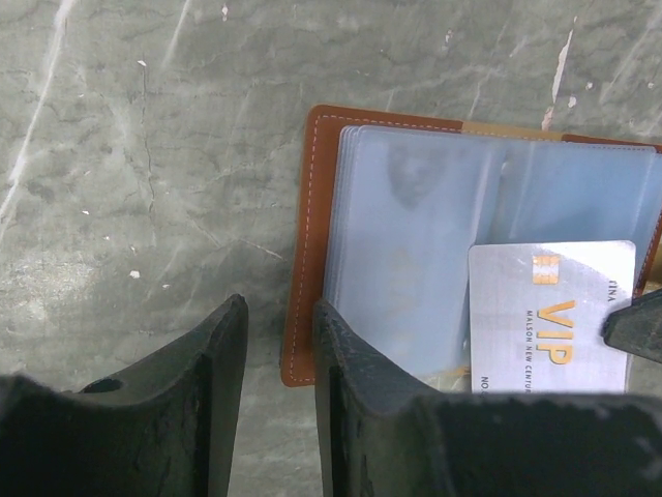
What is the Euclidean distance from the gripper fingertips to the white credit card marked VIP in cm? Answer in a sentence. The white credit card marked VIP is located 10.0 cm from the end effector's fingertips.
